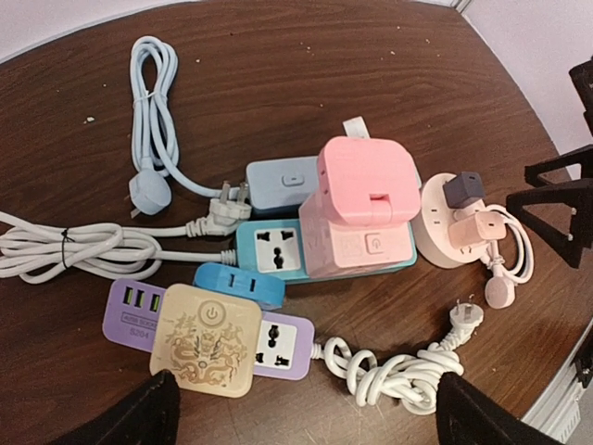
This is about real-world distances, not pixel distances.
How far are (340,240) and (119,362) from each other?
0.202 m

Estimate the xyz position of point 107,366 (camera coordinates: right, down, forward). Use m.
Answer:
(-0.163, 0.111, 0.206)

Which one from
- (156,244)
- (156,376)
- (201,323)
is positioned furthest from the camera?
(156,244)

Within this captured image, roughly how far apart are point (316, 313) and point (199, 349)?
13.3cm

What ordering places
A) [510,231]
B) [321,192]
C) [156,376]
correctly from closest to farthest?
[156,376], [321,192], [510,231]

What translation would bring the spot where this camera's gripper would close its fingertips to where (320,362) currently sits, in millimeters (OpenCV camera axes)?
(12, 60, 160)

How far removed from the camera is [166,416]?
83mm

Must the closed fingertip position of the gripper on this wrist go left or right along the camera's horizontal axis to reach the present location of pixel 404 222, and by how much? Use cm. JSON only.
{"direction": "right", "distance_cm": 6.4}

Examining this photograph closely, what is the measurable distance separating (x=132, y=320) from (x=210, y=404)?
9.4 cm

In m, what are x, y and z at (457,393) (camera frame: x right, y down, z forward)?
(0.046, 0.049, 0.078)

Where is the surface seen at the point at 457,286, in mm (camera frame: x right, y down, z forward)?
(169, 60, 314)

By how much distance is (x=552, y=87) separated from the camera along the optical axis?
45.7 centimetres

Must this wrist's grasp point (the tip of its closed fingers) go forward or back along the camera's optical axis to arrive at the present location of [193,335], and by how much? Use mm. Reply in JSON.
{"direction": "forward", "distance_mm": 59}

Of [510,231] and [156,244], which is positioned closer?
[156,244]

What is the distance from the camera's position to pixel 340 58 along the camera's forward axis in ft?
1.211

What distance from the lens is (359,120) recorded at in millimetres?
238

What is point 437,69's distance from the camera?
16.76 inches

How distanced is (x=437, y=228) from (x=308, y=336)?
16.6 centimetres

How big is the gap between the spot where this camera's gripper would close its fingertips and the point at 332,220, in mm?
114

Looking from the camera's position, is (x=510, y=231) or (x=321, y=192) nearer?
(x=321, y=192)

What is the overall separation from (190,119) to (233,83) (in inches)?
2.66

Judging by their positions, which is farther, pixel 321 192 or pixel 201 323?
pixel 321 192

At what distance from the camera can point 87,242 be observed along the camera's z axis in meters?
0.216

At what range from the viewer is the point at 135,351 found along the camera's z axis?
0.217 metres

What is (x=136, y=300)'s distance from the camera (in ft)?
0.666

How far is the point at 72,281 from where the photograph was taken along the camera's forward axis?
0.217 m

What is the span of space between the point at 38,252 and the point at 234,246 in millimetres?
174
